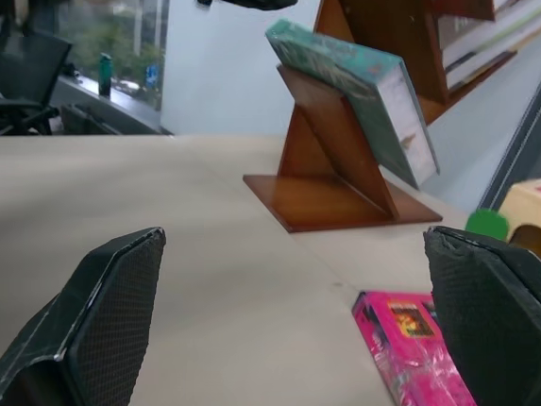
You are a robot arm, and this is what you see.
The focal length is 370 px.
Is the bookshelf at column 330, row 156 farther from the camera than the book at column 348, row 79?
Options: No | Yes
Answer: Yes
I need to know which of the surface at column 286, row 147 and the surface at column 333, row 271 is farther from the camera.
Options: the surface at column 286, row 147 | the surface at column 333, row 271
Answer: the surface at column 286, row 147
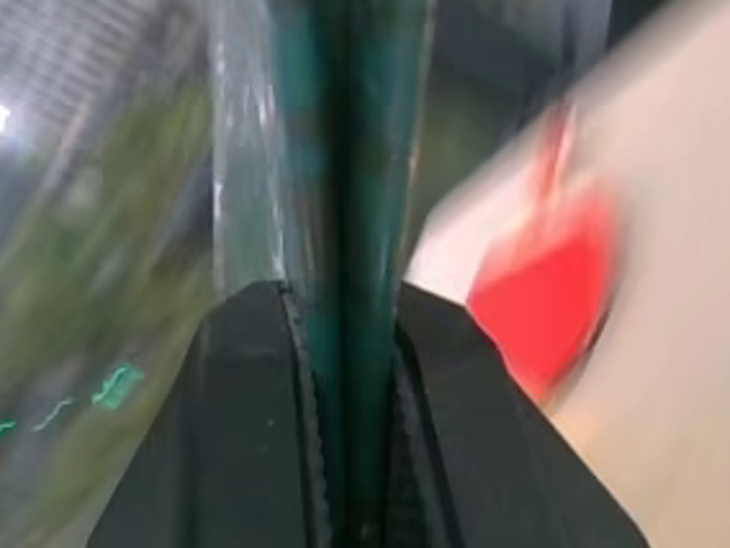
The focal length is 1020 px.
I need to know which of the surface at column 592, row 253 and the surface at column 232, row 353 is farther from the camera.
Options: the surface at column 592, row 253 | the surface at column 232, row 353
Answer: the surface at column 592, row 253
